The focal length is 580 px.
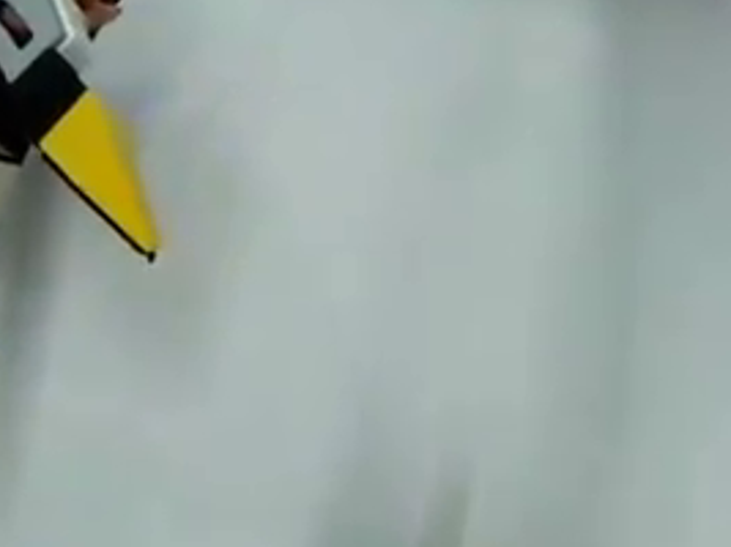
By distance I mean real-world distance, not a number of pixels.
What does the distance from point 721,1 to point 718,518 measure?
0.278 m

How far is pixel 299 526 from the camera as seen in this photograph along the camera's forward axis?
0.173 m

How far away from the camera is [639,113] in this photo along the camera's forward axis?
22.8cm

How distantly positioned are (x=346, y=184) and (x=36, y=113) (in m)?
0.122

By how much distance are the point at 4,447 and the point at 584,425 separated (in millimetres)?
226

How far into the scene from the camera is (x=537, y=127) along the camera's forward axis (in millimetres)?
229

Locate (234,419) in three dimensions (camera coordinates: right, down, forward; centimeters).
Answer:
(-4.6, 4.9, 19.2)

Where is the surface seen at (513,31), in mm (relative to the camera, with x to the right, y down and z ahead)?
(68, -119, 256)

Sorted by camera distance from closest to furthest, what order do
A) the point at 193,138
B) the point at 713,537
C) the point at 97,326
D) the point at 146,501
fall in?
1. the point at 713,537
2. the point at 146,501
3. the point at 97,326
4. the point at 193,138

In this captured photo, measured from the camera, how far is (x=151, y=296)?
0.713 feet

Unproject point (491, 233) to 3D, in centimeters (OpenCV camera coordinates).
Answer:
(4.6, -1.5, 21.0)

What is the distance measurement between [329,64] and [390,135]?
2.13 inches

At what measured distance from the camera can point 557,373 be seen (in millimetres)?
184

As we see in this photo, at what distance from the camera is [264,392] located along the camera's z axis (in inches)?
7.65

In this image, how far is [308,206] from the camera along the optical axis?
22.5 centimetres

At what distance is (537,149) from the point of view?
224mm

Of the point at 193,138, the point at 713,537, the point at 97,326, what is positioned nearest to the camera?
the point at 713,537

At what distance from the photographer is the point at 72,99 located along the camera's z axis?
5.55 inches

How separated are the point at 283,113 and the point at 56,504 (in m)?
0.186

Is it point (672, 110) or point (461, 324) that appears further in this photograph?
point (672, 110)

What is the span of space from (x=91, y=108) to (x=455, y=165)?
137 mm

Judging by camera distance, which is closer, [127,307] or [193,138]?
[127,307]
